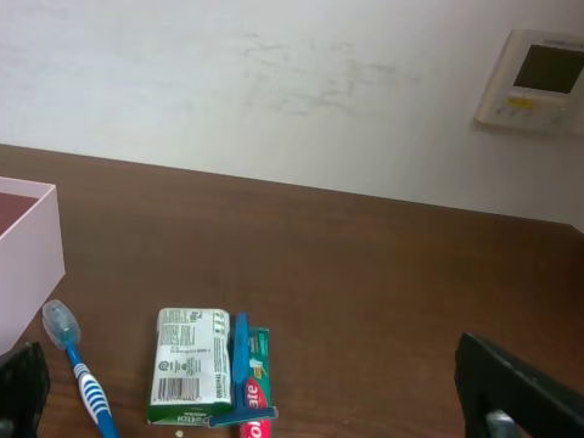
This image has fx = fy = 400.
### Sweeping your gaze up the frame from its lower edge, which would you notice first, the toothpaste tube at <262, 394> or the blue toothbrush at <60, 323>?
The toothpaste tube.

### If you extend the line from the blue toothbrush at <60, 323> through the toothpaste tube at <262, 394> beyond the toothpaste tube at <262, 394>, does it keep heading left or right horizontally?
Right.

### Suppose the toothpaste tube at <262, 394> and the blue toothbrush at <60, 323> trade spots. Would the toothpaste tube at <262, 394> then be the one farther left in the image?
Yes.

### Which is nearer to bumping into the bottom border of the picture: the blue toothbrush at <60, 323> or the toothpaste tube at <262, 394>?
The toothpaste tube.

